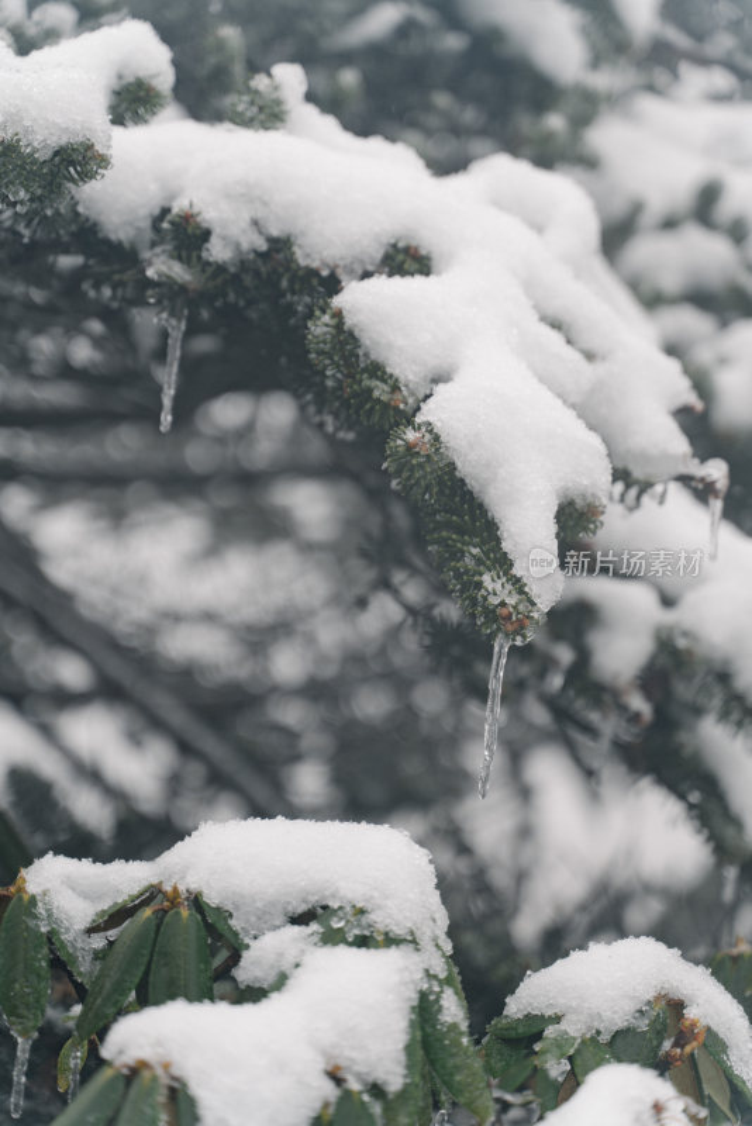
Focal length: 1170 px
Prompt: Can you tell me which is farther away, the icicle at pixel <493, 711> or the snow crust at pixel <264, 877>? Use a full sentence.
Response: Between the icicle at pixel <493, 711> and the snow crust at pixel <264, 877>, the one lying at greater depth is the icicle.

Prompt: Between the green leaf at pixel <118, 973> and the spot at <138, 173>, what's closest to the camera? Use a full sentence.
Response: Looking at the green leaf at pixel <118, 973> and the spot at <138, 173>, what sits nearer the lens is the green leaf at pixel <118, 973>.

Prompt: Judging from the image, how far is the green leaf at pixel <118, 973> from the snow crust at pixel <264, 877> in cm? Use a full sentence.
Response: The vector from the green leaf at pixel <118, 973> to the snow crust at pixel <264, 877> has a length of 9 centimeters.

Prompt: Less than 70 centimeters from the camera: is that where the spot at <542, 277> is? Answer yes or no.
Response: no

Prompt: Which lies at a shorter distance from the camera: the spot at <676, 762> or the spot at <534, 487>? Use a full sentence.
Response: Comparing the spot at <676, 762> with the spot at <534, 487>, the nearer to the camera is the spot at <534, 487>.

